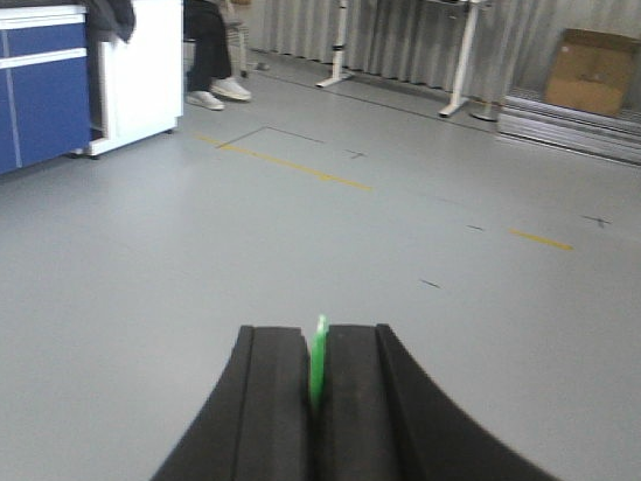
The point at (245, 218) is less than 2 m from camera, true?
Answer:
No
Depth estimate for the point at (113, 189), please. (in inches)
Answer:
I'd estimate 97.9 in.
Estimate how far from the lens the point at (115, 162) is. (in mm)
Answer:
The point at (115, 162) sits about 2738 mm away.
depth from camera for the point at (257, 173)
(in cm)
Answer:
Roughly 284.9 cm from the viewpoint.
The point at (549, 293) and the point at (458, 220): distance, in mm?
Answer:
Best guess: 593 mm.
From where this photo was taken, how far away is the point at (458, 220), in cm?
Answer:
265.5 cm from the camera.
